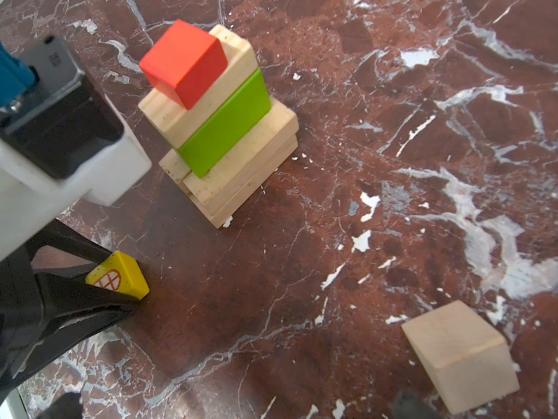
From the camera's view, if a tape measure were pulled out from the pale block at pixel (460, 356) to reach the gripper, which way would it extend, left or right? left
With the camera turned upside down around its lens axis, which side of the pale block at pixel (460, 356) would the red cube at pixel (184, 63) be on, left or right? right
